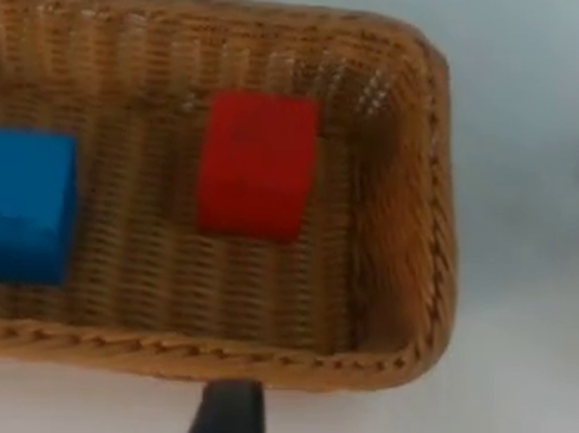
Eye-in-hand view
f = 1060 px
Q: How far should the jaws open to grab the red cube at (260, 137)?
1. 12 centimetres
2. 5 centimetres
3. 8 centimetres
A: 2
Q: Determine the distance from the blue cube at (11, 200) to the red cube at (260, 137).
1. 20 centimetres
2. 11 centimetres
A: 2
